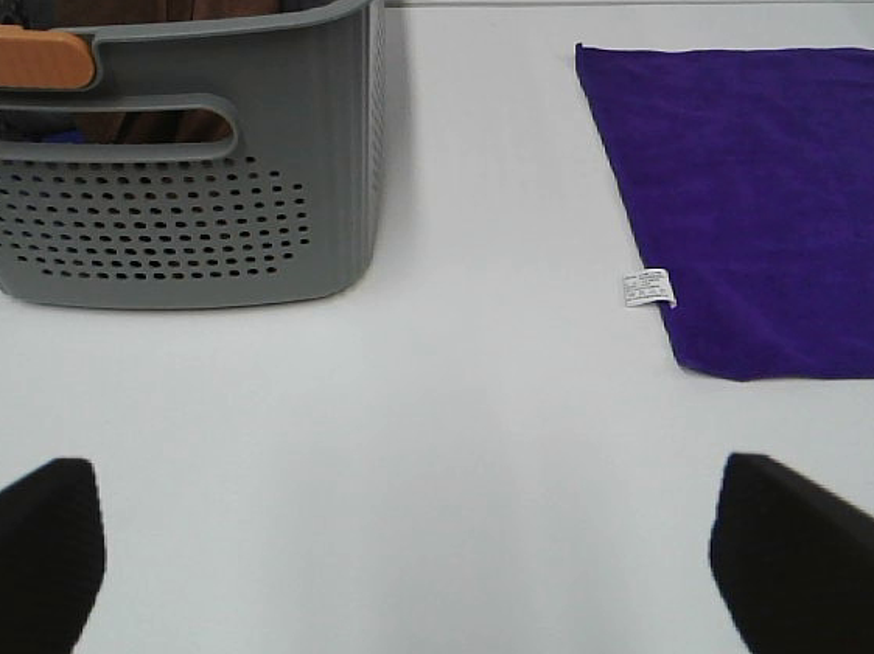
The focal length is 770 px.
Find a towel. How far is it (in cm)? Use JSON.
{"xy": [759, 160], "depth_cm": 54.9}
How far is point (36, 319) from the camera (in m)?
0.45
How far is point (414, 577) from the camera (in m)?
0.36
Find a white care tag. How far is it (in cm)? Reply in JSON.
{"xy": [646, 288], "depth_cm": 46.8}
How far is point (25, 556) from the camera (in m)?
0.10
